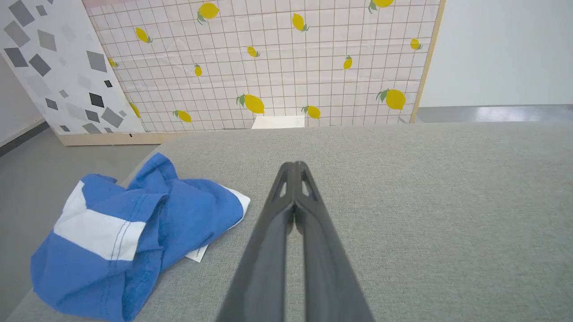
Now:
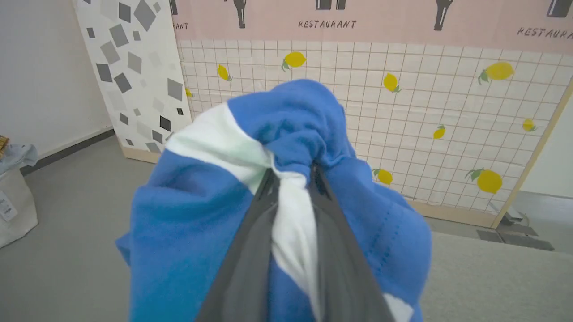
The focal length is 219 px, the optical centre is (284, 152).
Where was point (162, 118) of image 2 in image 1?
[92, 95]
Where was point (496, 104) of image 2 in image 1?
[387, 29]
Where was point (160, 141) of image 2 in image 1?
[97, 120]
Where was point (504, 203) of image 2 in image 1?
[410, 116]
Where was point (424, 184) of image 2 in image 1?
[346, 112]
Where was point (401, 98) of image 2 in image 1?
[311, 36]
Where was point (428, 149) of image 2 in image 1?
[342, 80]
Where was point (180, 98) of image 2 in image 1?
[105, 70]
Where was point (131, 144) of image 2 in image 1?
[67, 130]
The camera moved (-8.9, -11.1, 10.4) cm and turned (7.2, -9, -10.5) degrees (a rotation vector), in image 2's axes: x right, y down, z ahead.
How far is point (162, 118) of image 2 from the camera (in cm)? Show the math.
Match in image 1: (92, 95)
Lens distortion: too large to triangulate
Depth by eye ≈ 102.6 cm
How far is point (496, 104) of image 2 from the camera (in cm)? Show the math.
Match in image 1: (387, 29)
Lens distortion: too large to triangulate
Depth by eye ≈ 61.9 cm
